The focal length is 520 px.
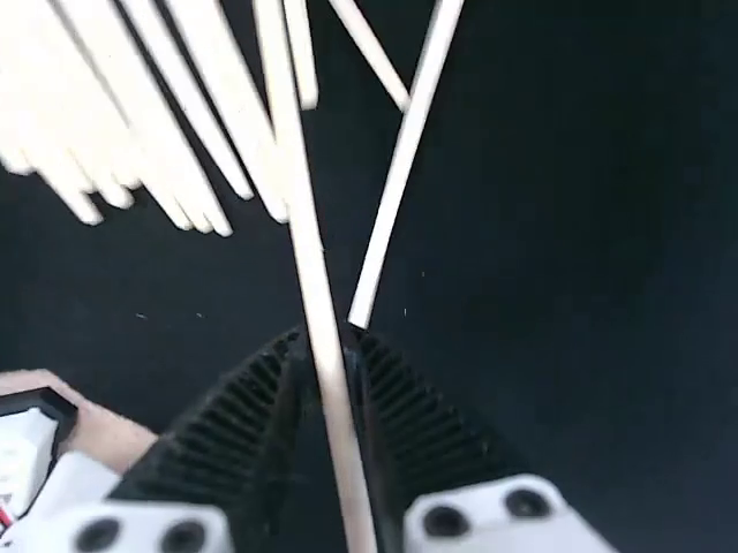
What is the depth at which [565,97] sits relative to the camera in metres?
0.166

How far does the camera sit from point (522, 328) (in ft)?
0.636

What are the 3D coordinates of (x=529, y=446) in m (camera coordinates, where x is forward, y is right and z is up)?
(0.213, 0.068, -0.072)

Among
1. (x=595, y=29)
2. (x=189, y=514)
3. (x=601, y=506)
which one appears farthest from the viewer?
(x=601, y=506)

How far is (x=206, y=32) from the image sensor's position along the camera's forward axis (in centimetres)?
14.8

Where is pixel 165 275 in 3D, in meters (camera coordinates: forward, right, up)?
(0.173, -0.065, -0.002)

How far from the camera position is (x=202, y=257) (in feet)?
0.565

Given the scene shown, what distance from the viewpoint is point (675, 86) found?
0.167 metres

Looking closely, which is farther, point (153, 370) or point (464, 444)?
point (153, 370)

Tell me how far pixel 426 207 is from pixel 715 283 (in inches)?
4.45

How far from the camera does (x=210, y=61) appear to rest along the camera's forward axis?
0.151m

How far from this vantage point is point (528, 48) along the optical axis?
0.525 feet

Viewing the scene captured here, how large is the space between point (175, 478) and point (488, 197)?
12.9cm

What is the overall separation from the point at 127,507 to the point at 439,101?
0.445 ft

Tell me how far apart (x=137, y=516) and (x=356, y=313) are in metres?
0.116

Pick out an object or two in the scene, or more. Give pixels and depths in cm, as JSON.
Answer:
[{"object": "black table", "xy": [578, 174], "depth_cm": 17.5}]

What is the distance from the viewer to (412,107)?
0.163m

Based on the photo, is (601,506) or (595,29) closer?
(595,29)
